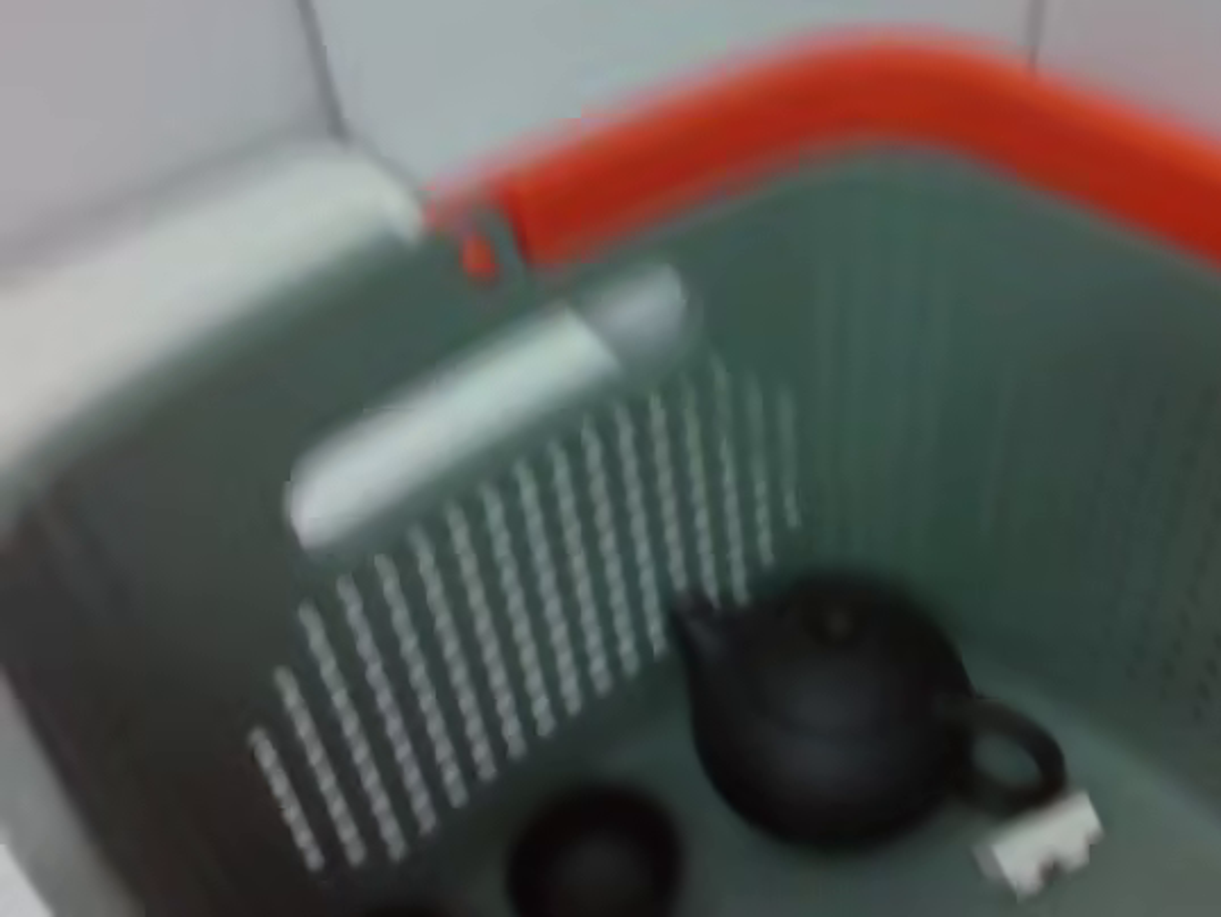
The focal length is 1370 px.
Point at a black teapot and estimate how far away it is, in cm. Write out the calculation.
Position in the image: (840, 718)
Edge pixels: (843, 575), (896, 833)
Span in the image = √((896 - 843)² + (833 - 575)²) = 263 px
True span ≈ 7.3 cm
Distance = focal length · true span / span in the image = 1370 · 7.3 / 263 = 38.0 cm
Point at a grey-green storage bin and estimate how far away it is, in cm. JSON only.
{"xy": [895, 309], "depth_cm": 37.5}
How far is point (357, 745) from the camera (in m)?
0.346
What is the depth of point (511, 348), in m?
0.319
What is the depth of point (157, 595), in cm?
27.9
